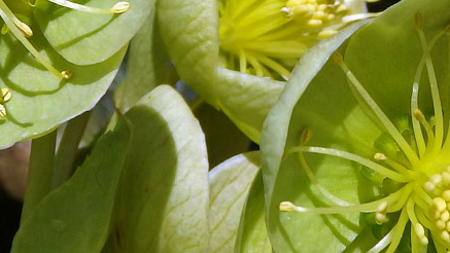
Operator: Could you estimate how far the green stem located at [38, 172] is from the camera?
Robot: I'd estimate 21.0 cm.
